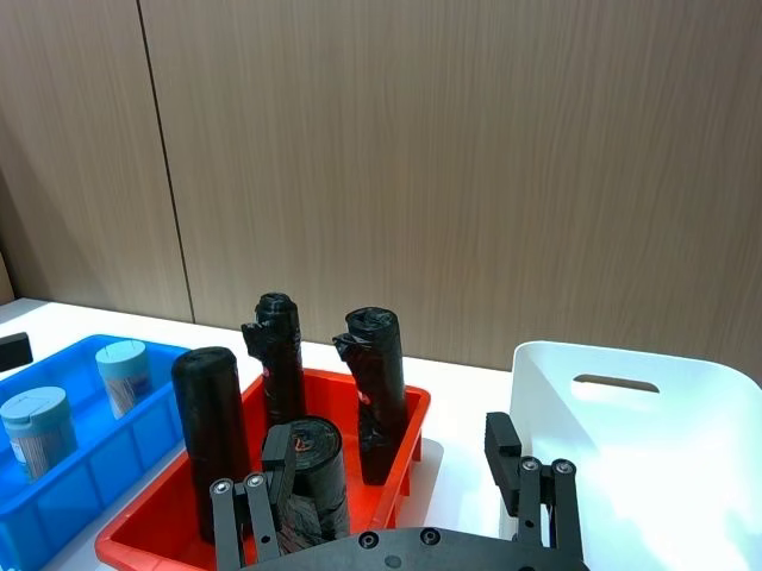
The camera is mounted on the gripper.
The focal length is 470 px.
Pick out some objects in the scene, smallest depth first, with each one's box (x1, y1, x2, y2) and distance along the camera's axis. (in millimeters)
1. black plastic bag roll: [279, 416, 350, 553]; 241 mm
2. black plastic bag roll: [171, 347, 251, 542]; 323 mm
3. red plastic tray: [95, 370, 430, 571]; 343 mm
4. blue plastic tray: [0, 335, 187, 571]; 344 mm
5. black plastic bag roll: [333, 307, 407, 485]; 384 mm
6. black plastic bag roll: [242, 293, 306, 427]; 430 mm
7. white plastic bin: [510, 341, 762, 571]; 443 mm

